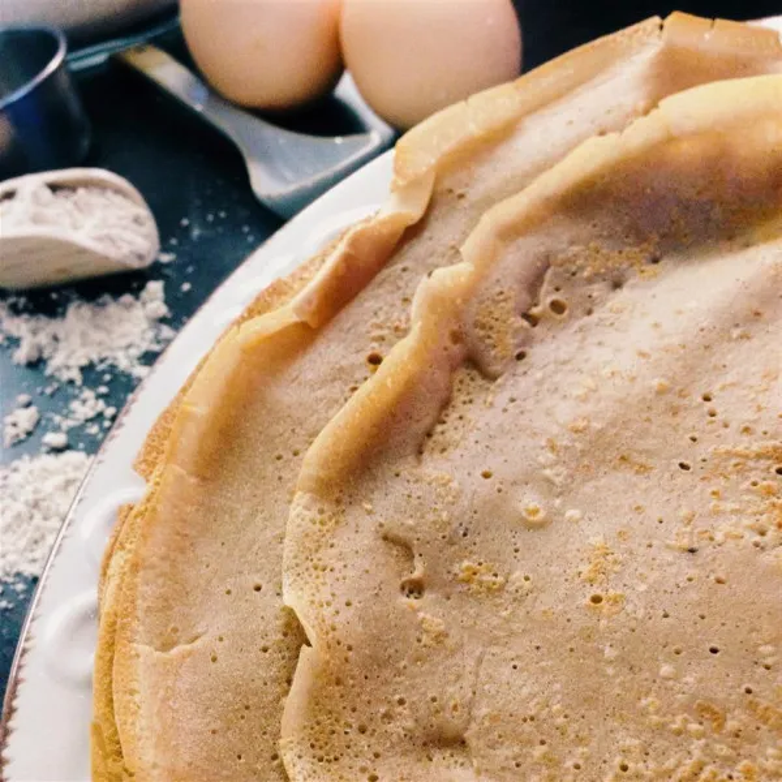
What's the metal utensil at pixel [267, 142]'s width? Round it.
4 centimetres.
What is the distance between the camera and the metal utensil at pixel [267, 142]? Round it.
35 centimetres.
